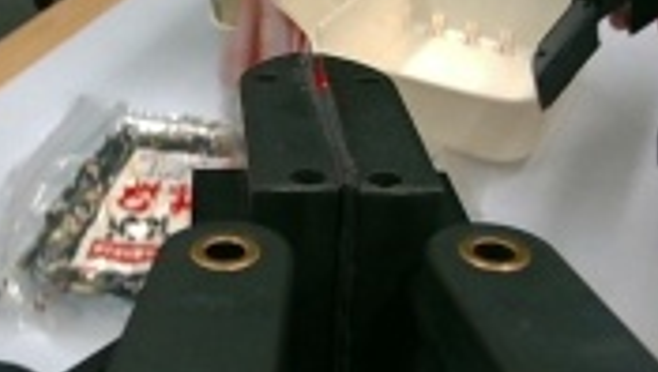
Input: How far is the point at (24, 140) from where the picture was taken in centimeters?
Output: approximately 51.0 cm
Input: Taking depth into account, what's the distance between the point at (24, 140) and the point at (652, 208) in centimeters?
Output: approximately 37.7 cm
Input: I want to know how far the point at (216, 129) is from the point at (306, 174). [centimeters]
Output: approximately 41.2 cm
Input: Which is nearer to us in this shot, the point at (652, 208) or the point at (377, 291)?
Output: the point at (377, 291)
